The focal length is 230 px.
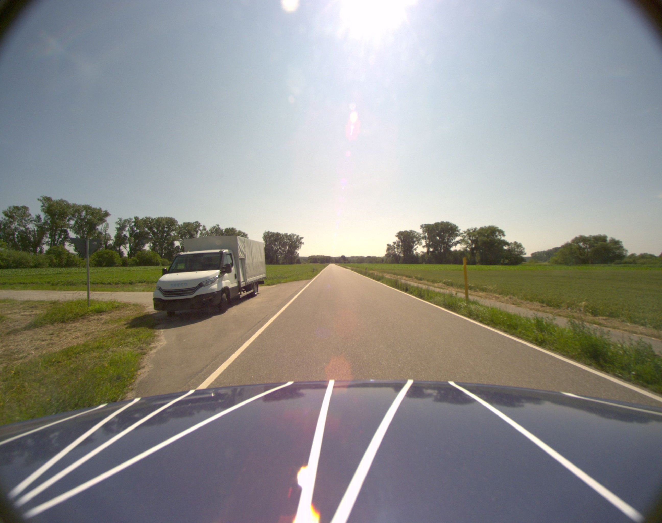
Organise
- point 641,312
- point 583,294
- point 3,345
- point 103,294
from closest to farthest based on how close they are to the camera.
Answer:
point 3,345
point 641,312
point 583,294
point 103,294

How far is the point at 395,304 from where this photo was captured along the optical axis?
9321 millimetres

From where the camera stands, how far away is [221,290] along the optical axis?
28.1 ft

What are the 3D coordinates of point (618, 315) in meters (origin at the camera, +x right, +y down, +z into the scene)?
(9.65, 1.74, 7.83)

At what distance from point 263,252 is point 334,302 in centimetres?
582

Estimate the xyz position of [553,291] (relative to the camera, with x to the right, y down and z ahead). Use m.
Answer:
(13.75, 1.70, 14.46)

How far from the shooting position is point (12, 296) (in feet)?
50.7

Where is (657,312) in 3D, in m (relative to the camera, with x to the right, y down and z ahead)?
(11.76, 1.76, 8.40)

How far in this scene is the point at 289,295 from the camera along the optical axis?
38.9 feet

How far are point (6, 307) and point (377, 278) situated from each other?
21.8 metres

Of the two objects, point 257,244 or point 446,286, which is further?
point 446,286

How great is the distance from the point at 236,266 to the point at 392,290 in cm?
910

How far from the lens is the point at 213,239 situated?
915cm

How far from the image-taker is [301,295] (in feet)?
39.5

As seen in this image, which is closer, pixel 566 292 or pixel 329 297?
pixel 329 297

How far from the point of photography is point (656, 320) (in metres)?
7.28

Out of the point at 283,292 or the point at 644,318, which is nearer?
the point at 644,318

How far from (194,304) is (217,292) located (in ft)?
2.49

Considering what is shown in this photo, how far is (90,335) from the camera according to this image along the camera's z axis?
6.31 meters

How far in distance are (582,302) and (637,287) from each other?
16.2 metres

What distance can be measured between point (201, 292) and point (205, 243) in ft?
9.52

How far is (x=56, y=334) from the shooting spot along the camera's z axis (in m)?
6.50

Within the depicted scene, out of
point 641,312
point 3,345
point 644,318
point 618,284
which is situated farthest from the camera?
point 618,284
